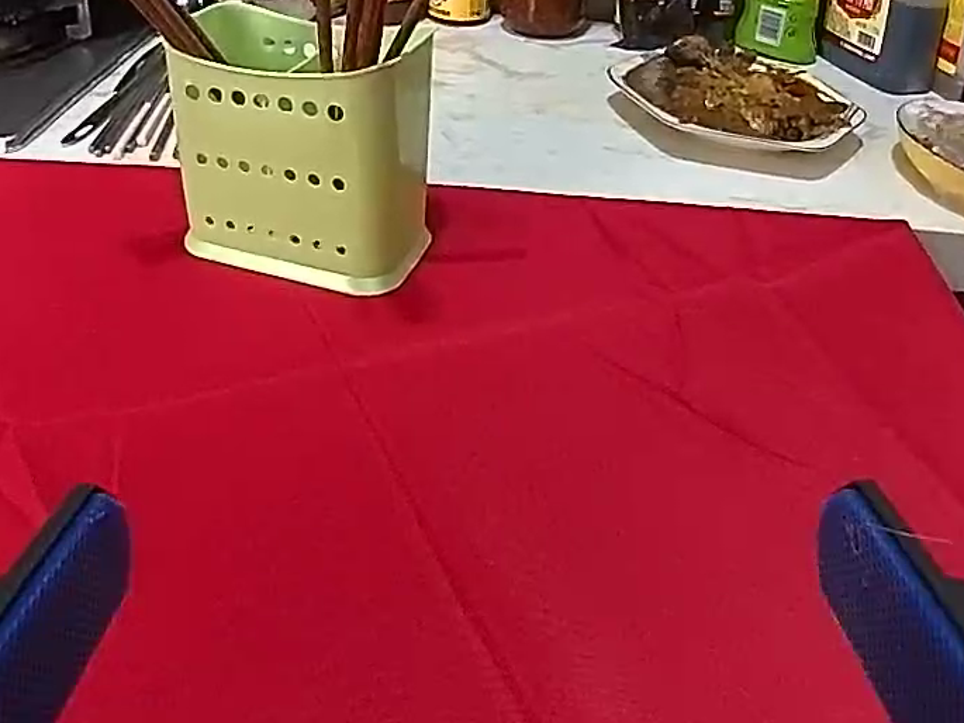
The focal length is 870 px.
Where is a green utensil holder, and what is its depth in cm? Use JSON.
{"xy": [306, 169], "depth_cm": 45.5}
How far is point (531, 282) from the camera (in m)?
0.502
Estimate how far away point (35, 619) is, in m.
0.083
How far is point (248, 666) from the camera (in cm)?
28.4
